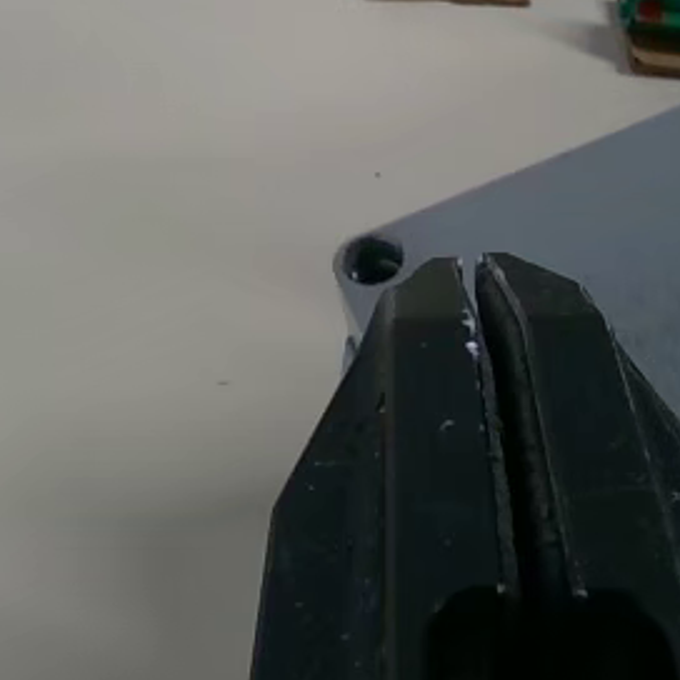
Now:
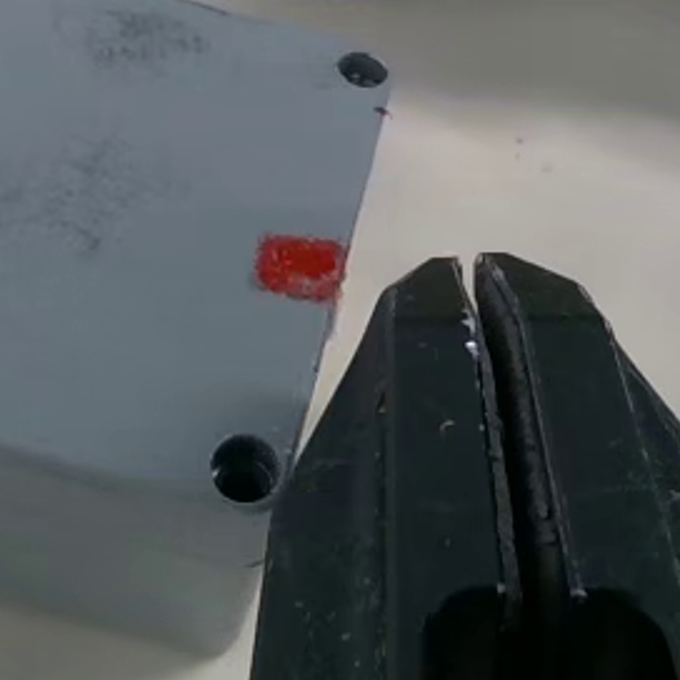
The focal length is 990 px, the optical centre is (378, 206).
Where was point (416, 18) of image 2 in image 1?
out of view
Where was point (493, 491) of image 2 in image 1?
on the gripper
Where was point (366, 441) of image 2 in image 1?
on the gripper
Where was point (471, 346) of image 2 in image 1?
on the gripper
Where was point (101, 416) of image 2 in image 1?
out of view
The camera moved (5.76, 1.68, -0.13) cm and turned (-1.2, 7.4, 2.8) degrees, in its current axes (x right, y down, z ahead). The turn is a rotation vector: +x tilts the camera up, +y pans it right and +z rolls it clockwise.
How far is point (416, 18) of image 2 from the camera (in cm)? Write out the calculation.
Same point in image 1: out of view, so can't triangulate
Depth: about 24.8 cm
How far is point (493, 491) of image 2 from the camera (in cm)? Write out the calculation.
Same point in image 1: it moves with the camera, so can't triangulate
Depth: about 6.4 cm
